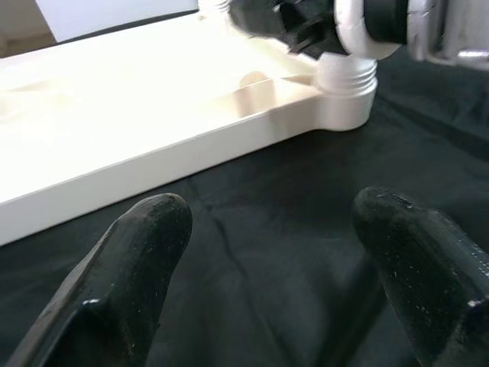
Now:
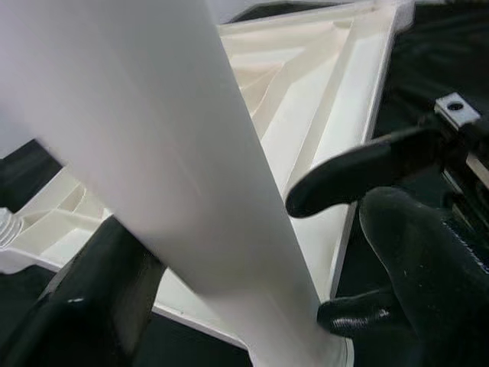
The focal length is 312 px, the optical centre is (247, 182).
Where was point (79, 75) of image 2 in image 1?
out of view
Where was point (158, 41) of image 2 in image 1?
out of view
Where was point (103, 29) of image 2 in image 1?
out of view
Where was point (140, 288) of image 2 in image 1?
on the gripper
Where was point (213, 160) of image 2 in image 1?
out of view
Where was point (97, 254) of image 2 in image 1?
on the gripper
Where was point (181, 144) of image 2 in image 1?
out of view
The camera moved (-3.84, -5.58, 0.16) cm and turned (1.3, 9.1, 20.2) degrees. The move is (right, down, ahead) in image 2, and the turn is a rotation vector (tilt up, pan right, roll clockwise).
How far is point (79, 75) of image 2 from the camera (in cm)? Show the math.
Same point in image 1: out of view, so can't triangulate
Depth ~ 5.7 cm
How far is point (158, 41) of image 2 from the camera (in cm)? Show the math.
Same point in image 1: out of view, so can't triangulate
Depth ~ 5.8 cm
